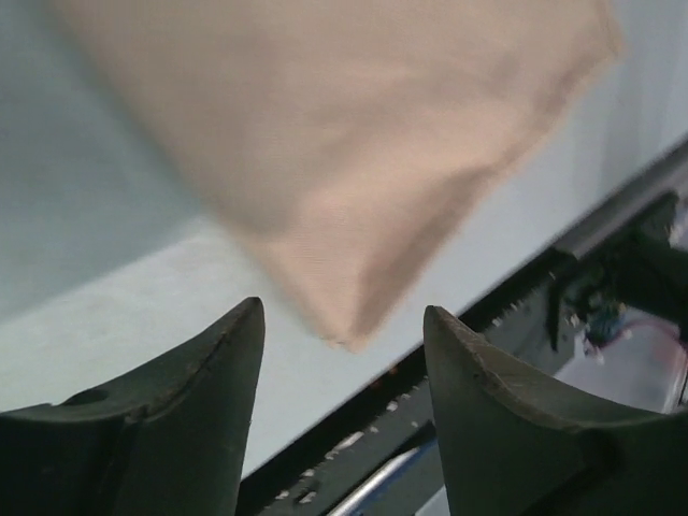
Query: What distance along the pointing axis separates the jaws from the cloth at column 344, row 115?
[1] 1.9cm
[2] 4.1cm
[3] 0.9cm
[4] 8.8cm
Result: 4
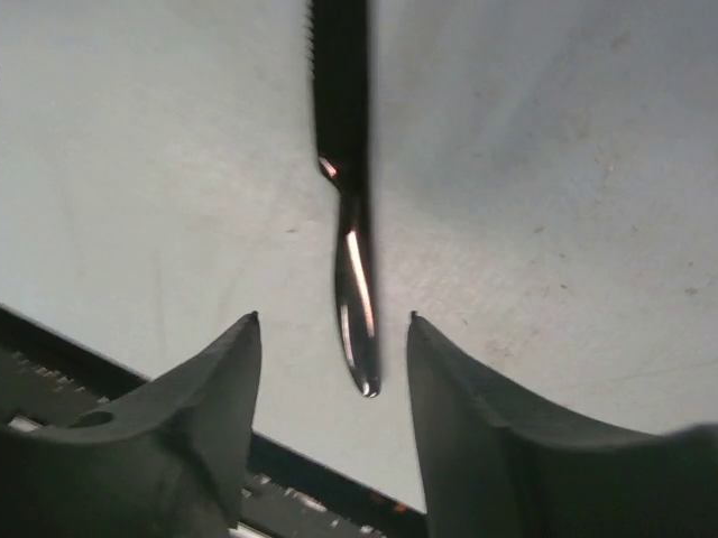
Query: What distance along the pointing axis separates the jaws from the knife?
[1] 14.1cm
[2] 7.4cm
Result: 2
